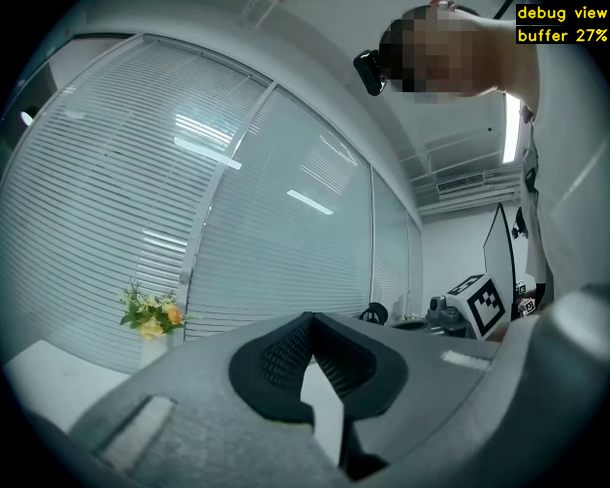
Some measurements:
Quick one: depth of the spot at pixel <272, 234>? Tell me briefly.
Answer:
Around 24.0 inches.
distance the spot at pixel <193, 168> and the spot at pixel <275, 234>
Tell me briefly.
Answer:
~16.4 inches
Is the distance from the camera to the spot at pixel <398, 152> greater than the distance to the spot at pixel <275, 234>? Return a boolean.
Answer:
true
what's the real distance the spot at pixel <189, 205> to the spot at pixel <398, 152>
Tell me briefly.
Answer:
About 124.0 inches, straight-line.
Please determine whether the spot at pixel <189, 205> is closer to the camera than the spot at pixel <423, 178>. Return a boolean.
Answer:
true
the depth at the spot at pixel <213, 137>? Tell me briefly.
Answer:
Somewhere near 18.8 inches.
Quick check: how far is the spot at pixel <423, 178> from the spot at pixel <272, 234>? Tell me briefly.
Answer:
Just about 131.9 inches.
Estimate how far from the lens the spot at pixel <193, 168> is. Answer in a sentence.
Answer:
The spot at pixel <193, 168> sits about 16.9 inches away.
